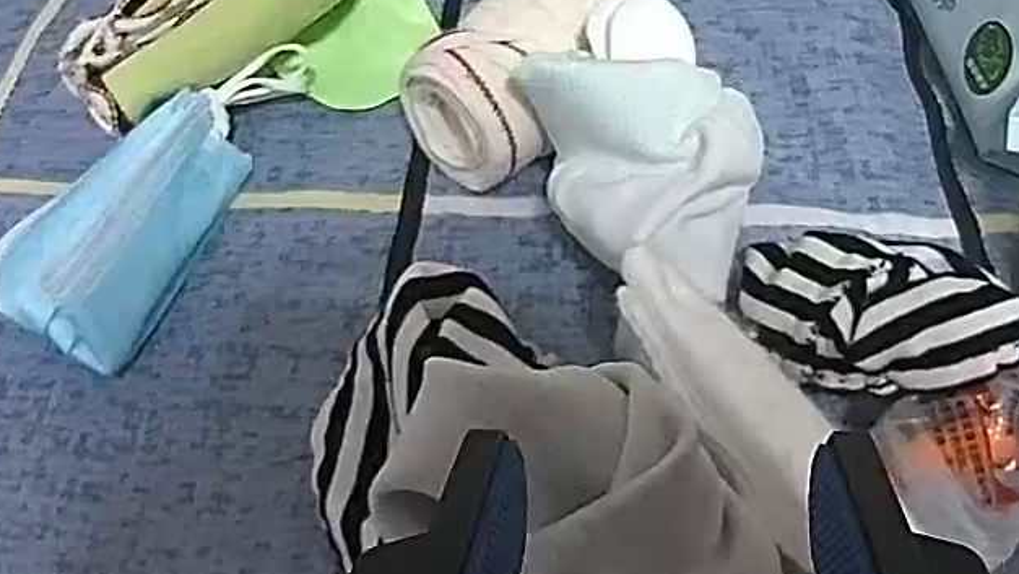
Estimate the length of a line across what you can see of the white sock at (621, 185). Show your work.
Real size ≈ 5.2 cm
Edges: (601, 263), (654, 58)
Apparent size = √((654 − 601)² + (263 − 58)²) = 212 px
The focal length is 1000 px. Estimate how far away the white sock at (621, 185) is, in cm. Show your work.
Depth = focal length × real size ÷ apparent size = 1000 × 5.2 ÷ 212 = 24.5 cm
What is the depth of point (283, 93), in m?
0.304
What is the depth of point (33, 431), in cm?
21.8
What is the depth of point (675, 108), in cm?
24.2
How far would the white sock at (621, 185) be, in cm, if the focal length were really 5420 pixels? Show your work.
Depth = focal length × real size ÷ apparent size = 5420 × 5.2 ÷ 212 = 132.9 cm
